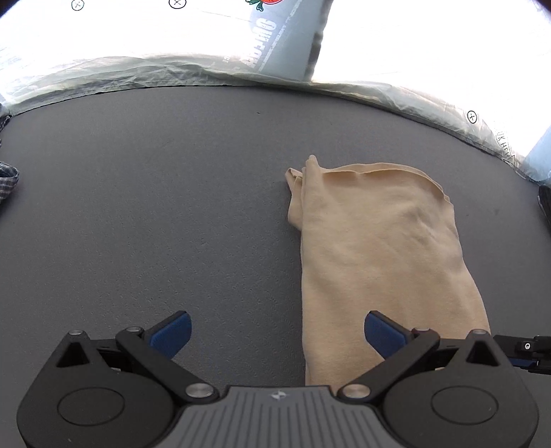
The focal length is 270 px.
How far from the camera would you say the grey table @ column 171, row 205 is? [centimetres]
25.0
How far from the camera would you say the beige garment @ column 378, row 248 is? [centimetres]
20.2
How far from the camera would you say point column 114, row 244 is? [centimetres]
21.8
